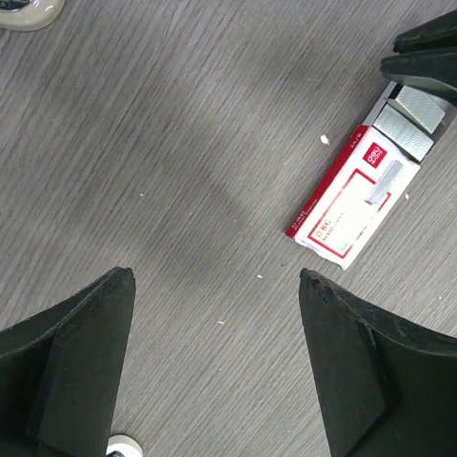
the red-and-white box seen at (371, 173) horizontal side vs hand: right
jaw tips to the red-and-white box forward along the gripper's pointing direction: 6.1 centimeters
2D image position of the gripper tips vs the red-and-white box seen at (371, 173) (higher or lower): lower
